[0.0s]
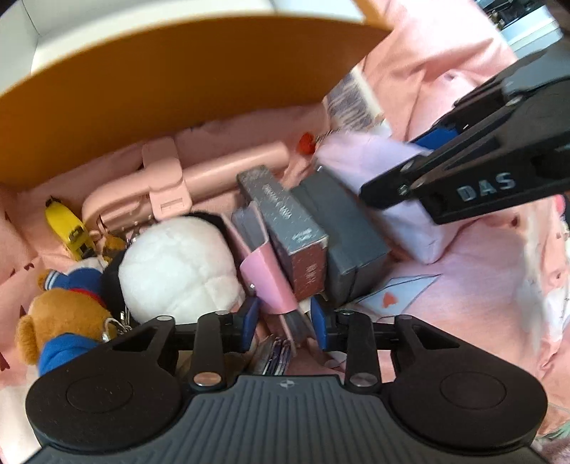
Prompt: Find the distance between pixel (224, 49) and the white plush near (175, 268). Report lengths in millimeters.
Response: 126mm.

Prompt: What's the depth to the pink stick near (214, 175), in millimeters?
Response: 197mm.

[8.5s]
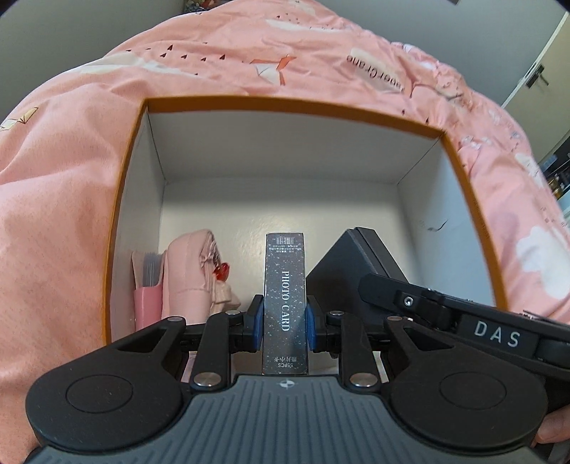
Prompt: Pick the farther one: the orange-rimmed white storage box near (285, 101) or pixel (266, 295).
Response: The orange-rimmed white storage box near (285, 101).

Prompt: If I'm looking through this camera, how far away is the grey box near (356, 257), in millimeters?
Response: 180mm.

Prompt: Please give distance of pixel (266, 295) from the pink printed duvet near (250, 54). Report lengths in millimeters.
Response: 489mm.

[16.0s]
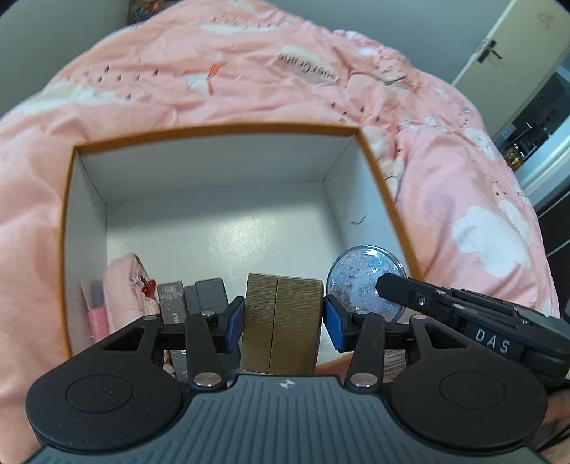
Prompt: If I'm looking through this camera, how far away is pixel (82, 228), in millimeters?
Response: 186mm.

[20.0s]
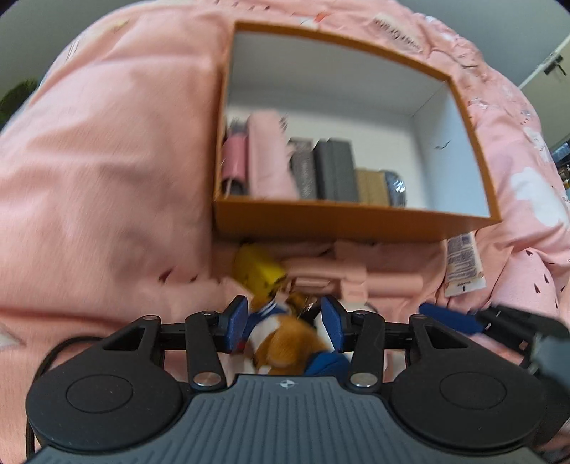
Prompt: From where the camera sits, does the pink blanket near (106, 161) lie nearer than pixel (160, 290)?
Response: Yes.

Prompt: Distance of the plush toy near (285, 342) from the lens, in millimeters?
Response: 148mm.

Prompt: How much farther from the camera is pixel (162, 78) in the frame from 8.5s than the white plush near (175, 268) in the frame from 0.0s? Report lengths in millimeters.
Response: 98mm.

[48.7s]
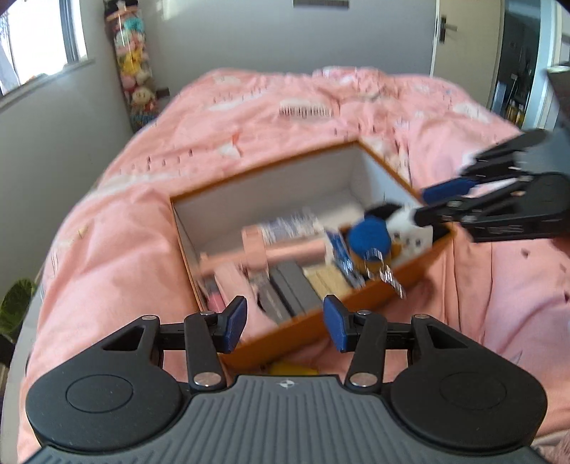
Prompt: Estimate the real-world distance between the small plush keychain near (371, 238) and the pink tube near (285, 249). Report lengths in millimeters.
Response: 140mm.

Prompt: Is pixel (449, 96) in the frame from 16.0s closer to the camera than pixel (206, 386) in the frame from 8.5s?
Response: No.

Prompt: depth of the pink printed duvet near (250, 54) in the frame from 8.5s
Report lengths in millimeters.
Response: 427mm.

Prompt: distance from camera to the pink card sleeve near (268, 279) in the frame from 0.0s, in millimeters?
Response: 153mm.

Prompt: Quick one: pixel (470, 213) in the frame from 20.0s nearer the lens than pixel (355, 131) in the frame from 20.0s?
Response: Yes.

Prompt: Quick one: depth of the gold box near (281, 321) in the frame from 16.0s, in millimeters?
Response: 135mm.

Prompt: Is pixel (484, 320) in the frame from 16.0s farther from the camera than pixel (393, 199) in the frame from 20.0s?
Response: No.

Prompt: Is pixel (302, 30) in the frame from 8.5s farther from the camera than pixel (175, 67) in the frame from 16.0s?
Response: Yes.

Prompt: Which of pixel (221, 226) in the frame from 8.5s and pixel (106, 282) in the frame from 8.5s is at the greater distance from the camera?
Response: Pixel (221, 226) in the frame from 8.5s.

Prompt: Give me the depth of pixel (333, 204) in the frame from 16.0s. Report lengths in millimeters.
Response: 357mm.

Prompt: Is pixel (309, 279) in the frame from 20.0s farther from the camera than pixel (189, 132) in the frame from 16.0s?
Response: Yes.

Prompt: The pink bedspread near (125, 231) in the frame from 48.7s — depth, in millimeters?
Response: 297mm.

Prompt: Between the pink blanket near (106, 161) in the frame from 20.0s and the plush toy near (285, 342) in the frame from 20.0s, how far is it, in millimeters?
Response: 147mm.

